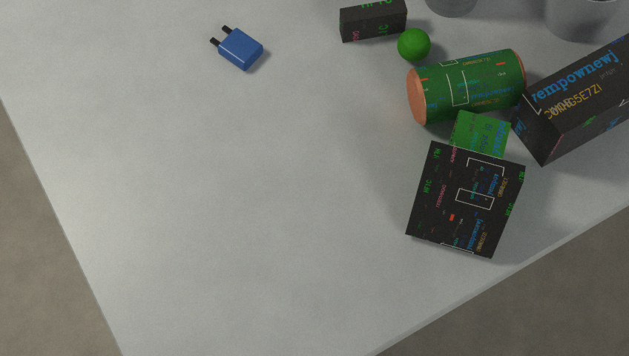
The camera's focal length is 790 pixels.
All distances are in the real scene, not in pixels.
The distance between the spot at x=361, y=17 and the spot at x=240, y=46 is 5.8 inches.
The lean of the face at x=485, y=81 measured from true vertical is 66°.
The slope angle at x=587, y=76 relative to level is 0°.
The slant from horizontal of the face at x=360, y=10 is 0°.
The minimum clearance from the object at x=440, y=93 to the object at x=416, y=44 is 0.9 inches.
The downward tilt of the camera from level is 67°.
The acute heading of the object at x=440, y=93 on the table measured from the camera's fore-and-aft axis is 79°.
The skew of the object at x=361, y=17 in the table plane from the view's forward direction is 80°.
